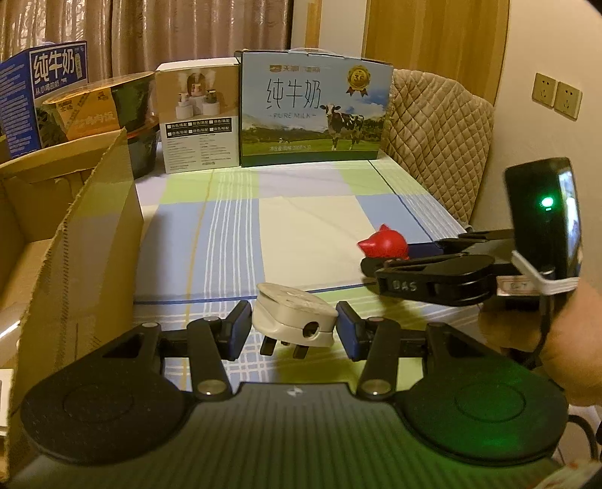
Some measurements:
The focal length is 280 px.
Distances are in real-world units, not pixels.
What is the distance between the point at (x=128, y=283) and the point at (x=497, y=288), measured point to point?
roughly 29.2 cm
What is the distance between the white plug adapter seen at (x=295, y=318) and the point at (x=490, y=102), measured point to point?
roughly 93.8 cm
What is the distance between the point at (x=142, y=68) and the cardboard box seen at (x=75, y=241), measured point to point?
roughly 134.6 cm
What is the distance between the point at (x=319, y=378) and the point at (x=290, y=399), measured point to point?
roughly 16.1 cm
Which is nearest the camera out of the white plug adapter seen at (x=295, y=318) and the point at (x=142, y=68)?
the white plug adapter seen at (x=295, y=318)
Quick one: depth of the cardboard box seen at (x=75, y=241)?
roughly 12.7 cm
